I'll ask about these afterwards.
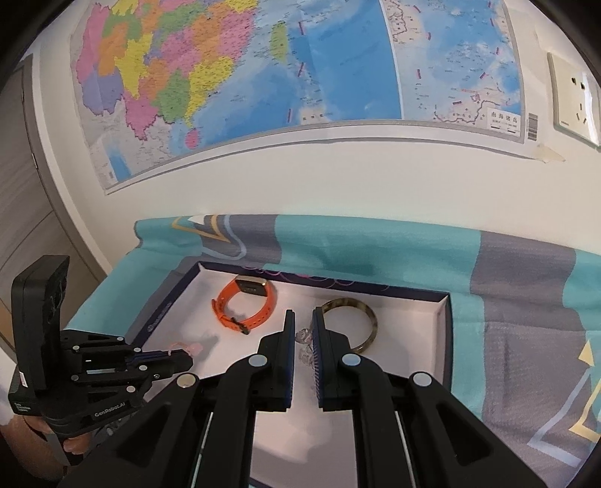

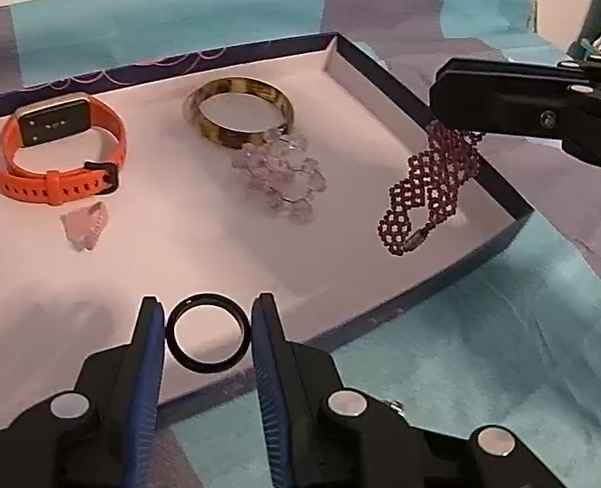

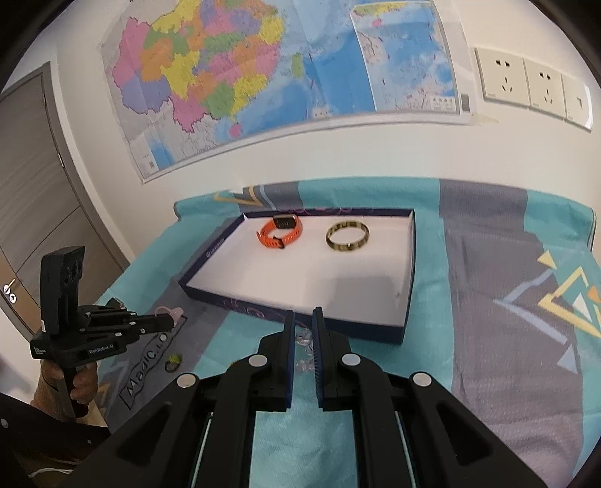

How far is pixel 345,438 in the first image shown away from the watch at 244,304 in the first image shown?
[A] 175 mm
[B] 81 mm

A

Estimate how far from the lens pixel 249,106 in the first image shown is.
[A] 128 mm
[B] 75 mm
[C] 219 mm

C

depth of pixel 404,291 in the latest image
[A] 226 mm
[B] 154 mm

A

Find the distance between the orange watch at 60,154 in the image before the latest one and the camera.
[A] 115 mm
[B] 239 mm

B

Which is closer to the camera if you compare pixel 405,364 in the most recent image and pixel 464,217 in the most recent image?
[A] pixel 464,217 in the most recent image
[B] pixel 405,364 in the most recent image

B

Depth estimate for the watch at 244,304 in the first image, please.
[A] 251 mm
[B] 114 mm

A

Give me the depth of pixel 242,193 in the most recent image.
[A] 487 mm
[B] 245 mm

A

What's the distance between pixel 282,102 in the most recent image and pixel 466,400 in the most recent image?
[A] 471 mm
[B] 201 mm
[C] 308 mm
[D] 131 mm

A

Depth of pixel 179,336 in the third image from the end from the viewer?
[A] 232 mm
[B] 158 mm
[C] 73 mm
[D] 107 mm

A

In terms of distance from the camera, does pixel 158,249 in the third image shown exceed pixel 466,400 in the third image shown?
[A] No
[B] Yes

B

